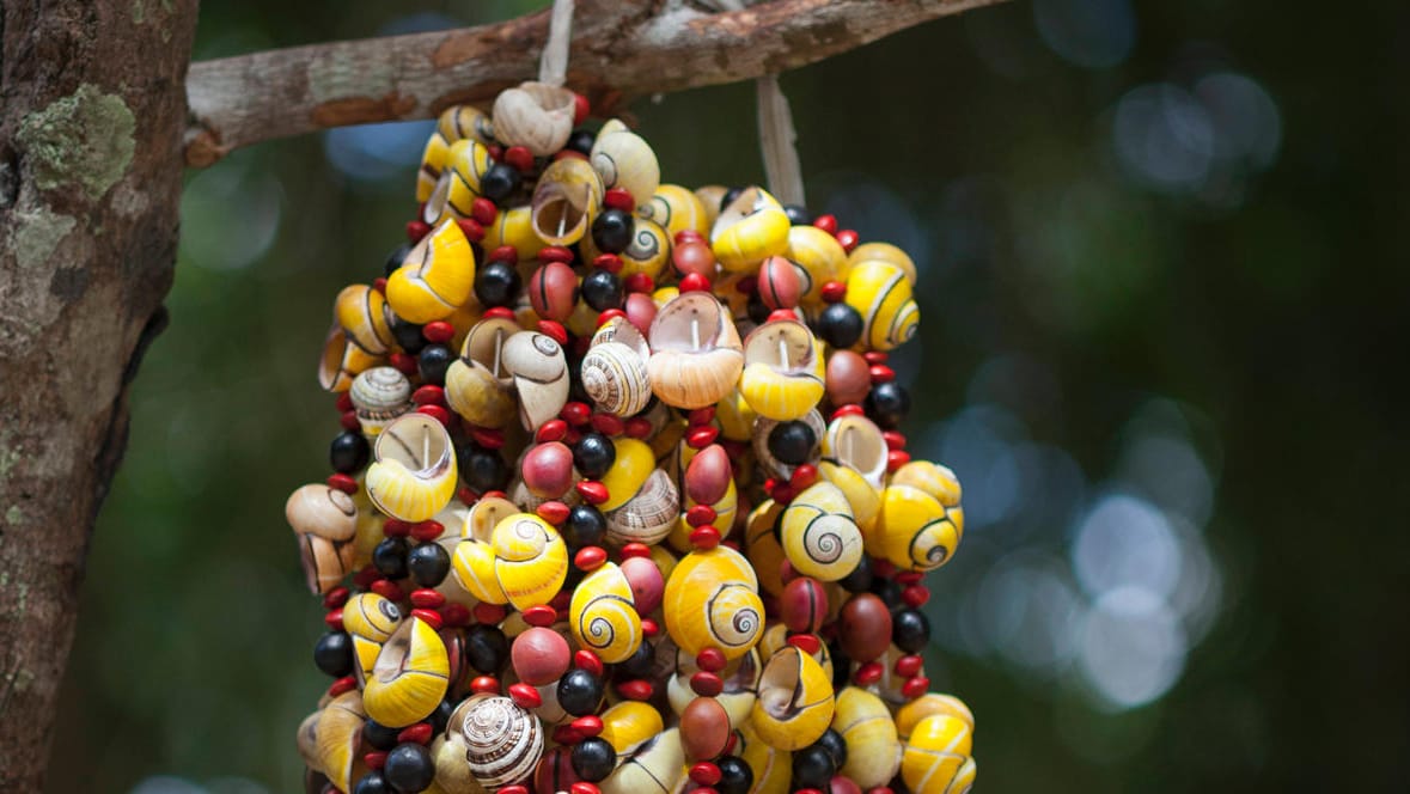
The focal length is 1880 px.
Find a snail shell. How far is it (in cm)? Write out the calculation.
Location: (694, 352)
Edges: (691, 409), (695, 292)
Size in pixels = sqrt((695 - 691)^2 + (409 - 292)^2) = 117 px
Physical size ≈ 2.3 cm
Depth = focal length * physical size / size in pixels = 1880 * 2.3 / 117 = 37.0 cm
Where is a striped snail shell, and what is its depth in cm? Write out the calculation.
Location: (714, 603)
Edges: (699, 551), (730, 658)
Size in pixels = sqrt((730 - 699)^2 + (658 - 551)^2) = 111 px
Physical size ≈ 2.1 cm
Depth = focal length * physical size / size in pixels = 1880 * 2.1 / 111 = 35.6 cm
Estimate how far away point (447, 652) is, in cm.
36.5
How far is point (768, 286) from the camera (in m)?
0.39
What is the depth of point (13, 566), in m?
0.38
